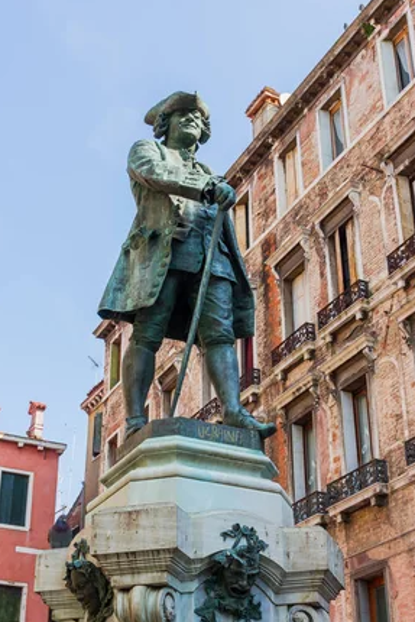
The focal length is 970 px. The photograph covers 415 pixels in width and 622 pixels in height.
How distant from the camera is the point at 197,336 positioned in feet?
20.7

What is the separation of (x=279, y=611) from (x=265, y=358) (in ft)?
59.2

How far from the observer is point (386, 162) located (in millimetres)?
20105

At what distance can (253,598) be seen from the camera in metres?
4.89

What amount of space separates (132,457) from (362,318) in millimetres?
14654

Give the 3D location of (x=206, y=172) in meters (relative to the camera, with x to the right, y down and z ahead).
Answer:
(-0.01, -0.92, 6.45)

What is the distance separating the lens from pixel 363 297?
1955 cm

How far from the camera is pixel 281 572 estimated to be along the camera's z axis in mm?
4944

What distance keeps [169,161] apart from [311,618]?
9.56ft

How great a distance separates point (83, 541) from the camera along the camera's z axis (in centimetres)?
505

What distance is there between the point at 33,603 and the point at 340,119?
1625 cm

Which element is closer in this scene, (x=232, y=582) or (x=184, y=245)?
(x=232, y=582)

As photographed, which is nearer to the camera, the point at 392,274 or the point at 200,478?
the point at 200,478

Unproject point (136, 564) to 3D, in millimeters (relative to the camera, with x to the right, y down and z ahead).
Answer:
(-339, 1210, 4668)

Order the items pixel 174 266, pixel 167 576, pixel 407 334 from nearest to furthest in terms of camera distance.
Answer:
1. pixel 167 576
2. pixel 174 266
3. pixel 407 334

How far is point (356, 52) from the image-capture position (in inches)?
878

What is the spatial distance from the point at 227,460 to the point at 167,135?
94.1 inches

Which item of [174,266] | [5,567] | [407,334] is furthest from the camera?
[5,567]

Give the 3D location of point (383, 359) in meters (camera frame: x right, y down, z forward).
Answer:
(3.37, 0.92, 18.72)

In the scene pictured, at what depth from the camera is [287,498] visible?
549cm

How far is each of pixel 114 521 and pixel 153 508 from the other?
0.20 meters

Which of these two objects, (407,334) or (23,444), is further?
(23,444)

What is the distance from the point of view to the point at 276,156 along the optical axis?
82.0 ft
